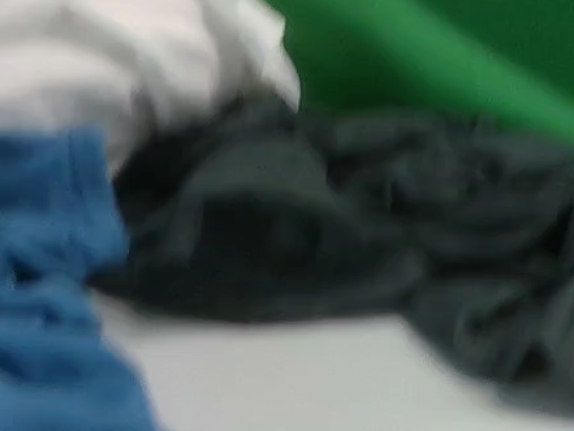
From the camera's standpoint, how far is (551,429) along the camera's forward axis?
43.7cm

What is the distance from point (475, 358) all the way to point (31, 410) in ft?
0.608

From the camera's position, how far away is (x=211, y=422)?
445 millimetres

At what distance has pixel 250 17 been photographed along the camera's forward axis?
0.560m

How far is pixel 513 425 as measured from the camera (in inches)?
17.37

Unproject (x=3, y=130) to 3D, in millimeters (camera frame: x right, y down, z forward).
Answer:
(-114, -34, 513)

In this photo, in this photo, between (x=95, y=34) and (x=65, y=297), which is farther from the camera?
(x=95, y=34)

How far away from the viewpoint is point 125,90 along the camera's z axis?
530 mm

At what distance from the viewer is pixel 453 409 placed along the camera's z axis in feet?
1.479

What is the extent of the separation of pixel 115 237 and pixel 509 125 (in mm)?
234

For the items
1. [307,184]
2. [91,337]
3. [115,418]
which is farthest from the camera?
[307,184]

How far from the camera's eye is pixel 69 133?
0.494 meters

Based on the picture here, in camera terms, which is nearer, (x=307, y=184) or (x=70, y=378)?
(x=70, y=378)

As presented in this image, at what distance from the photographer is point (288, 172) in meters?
0.501

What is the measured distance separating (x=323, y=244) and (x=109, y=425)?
6.44 inches

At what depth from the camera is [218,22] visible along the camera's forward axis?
1.797 ft

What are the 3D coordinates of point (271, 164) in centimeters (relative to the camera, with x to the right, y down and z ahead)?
(-0.6, -2.1, 50.4)

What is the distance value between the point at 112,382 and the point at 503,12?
1.005ft

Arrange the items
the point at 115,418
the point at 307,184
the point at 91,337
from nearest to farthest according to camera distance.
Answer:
the point at 115,418
the point at 91,337
the point at 307,184

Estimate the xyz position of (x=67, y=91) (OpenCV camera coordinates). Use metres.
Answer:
(-0.091, -0.051, 0.523)

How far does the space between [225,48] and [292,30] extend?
73 millimetres

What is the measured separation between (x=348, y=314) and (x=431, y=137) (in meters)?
0.107

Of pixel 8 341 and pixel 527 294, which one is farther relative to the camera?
pixel 527 294
